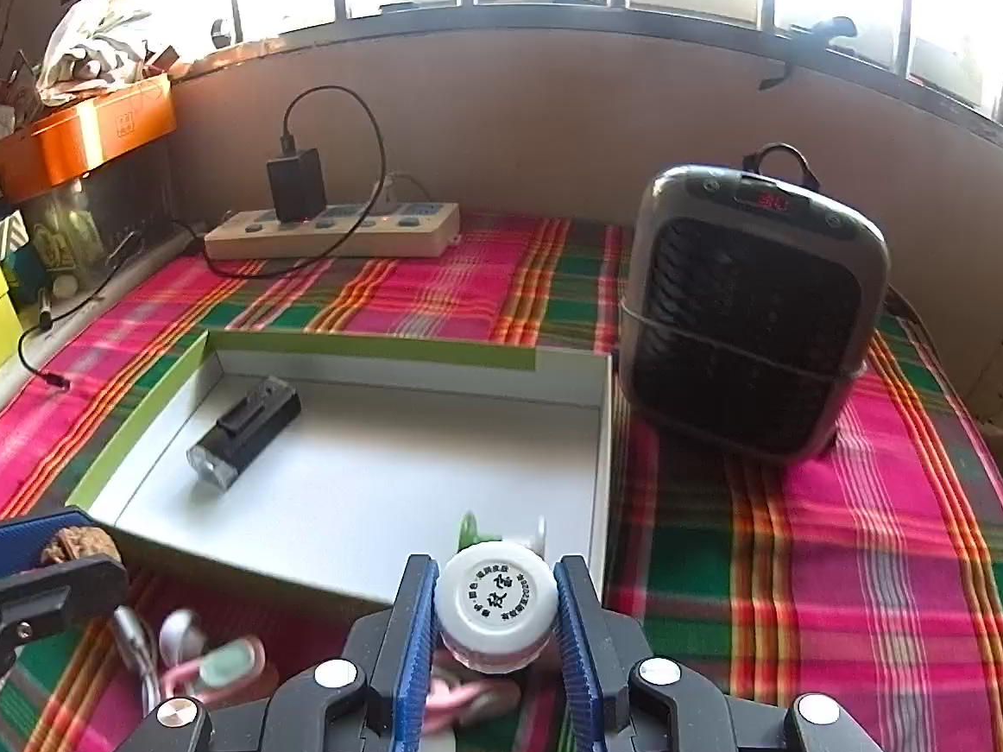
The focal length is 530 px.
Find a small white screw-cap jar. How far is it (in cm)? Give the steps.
Pixel: (495, 592)
Edge pixels: (496, 540), (496, 673)
Size in pixels = 673 - 540 = 133 px
Actual size ≈ 2.9 cm
Depth = focal length * actual size / size in pixels = 530 * 2.9 / 133 = 11.6 cm
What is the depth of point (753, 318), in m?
0.201
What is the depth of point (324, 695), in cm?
7.3
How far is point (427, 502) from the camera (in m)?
0.237
